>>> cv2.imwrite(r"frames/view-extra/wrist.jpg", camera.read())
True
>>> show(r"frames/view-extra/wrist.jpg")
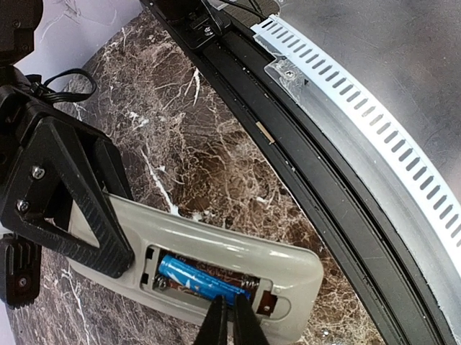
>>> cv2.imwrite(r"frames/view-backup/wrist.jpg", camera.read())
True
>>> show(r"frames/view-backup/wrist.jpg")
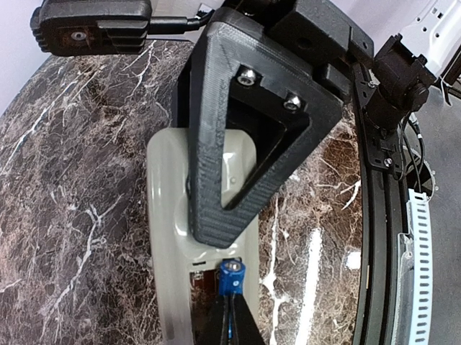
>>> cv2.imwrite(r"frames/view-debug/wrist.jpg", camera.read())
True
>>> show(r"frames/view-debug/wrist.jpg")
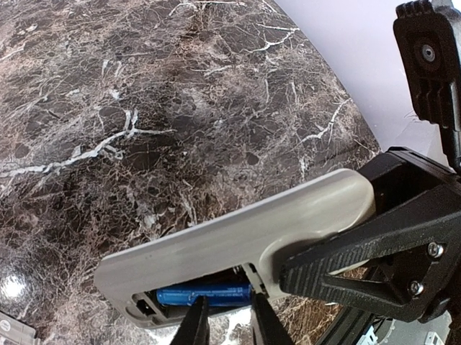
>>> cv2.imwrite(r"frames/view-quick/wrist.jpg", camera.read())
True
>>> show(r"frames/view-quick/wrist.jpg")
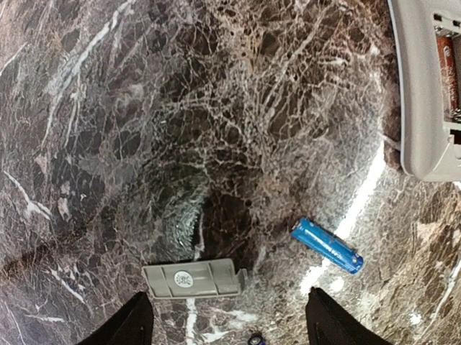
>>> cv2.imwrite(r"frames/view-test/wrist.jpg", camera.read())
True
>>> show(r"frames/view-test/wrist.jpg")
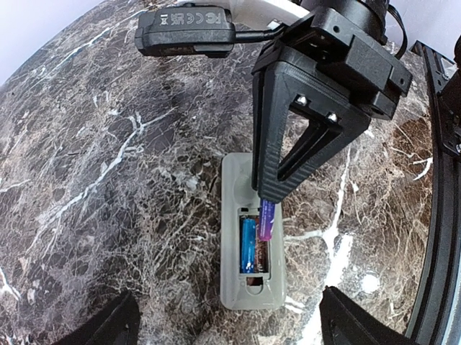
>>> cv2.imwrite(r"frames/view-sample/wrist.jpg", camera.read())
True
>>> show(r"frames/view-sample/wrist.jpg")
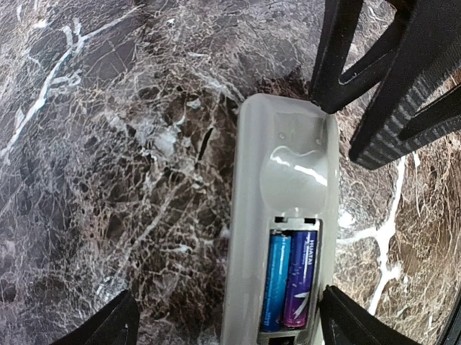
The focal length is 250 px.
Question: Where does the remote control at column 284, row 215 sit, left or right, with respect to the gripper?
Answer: From the hand's current position, the remote control at column 284, row 215 is to the right.

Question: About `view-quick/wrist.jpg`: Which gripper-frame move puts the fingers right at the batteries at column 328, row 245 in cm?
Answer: The move that takes the tool tip to the batteries at column 328, row 245, in its own frame, is 4.6 centimetres to the right, 1.3 centimetres up and 2.0 centimetres forward.

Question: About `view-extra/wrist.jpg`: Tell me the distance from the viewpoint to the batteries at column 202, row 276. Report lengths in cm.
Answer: The batteries at column 202, row 276 appear at a camera distance of 9.7 centimetres.

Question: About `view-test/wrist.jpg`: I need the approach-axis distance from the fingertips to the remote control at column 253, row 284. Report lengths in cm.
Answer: The approach-axis offset between the TCP and the remote control at column 253, row 284 is 5.6 centimetres.

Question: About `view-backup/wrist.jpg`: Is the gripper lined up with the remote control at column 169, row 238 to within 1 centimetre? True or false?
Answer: false

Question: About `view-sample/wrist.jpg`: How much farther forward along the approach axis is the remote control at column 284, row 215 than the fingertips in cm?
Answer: Moving straight along its axis, the tool tip reaches the level of the remote control at column 284, row 215 after 1.8 centimetres.

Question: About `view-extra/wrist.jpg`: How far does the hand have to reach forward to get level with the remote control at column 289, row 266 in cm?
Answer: Looking down the gripper's axis, the fingertips are behind the remote control at column 289, row 266 by 0.6 centimetres.

